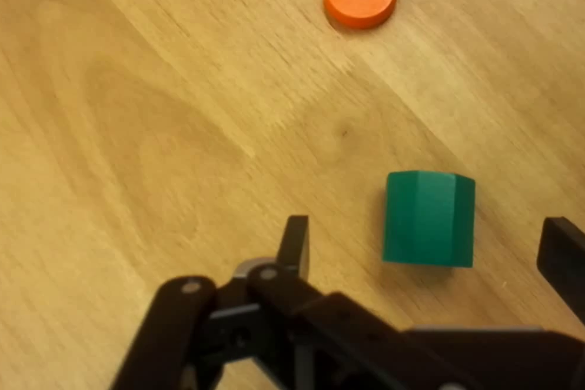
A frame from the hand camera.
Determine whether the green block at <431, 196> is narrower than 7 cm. yes
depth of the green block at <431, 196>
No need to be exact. 17 cm
